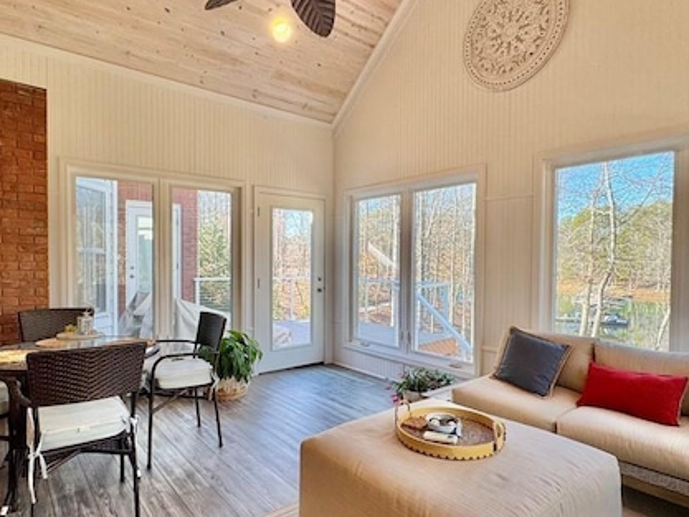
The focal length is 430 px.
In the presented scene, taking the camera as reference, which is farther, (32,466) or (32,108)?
(32,108)

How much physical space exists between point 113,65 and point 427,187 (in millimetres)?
3277

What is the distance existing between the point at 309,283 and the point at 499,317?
8.06ft

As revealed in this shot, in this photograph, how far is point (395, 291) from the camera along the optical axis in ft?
16.1

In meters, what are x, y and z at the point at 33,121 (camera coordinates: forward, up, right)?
(3.72, 1.19, -2.71)

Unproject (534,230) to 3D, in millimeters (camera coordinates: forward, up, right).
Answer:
(3636, 231, 1600)

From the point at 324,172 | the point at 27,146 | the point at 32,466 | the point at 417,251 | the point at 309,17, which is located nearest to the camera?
the point at 32,466

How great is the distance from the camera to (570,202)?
3.55m

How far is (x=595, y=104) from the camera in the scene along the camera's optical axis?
10.8ft

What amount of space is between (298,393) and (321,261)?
6.05ft

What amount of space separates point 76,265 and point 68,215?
46cm

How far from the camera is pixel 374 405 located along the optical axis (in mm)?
4000

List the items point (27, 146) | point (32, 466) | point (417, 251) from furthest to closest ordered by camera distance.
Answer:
point (417, 251) > point (27, 146) > point (32, 466)

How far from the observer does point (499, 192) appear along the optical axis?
12.7 ft

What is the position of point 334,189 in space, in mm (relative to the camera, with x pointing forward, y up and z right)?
(5681, 910, -135)

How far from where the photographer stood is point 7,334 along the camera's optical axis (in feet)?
11.9

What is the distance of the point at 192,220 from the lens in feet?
15.3

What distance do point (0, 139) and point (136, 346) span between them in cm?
272

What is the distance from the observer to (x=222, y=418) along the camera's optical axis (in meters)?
3.55

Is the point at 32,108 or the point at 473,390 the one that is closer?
the point at 473,390

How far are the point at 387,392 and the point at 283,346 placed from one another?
148cm

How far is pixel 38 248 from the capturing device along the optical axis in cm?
375

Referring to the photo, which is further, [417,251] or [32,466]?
[417,251]
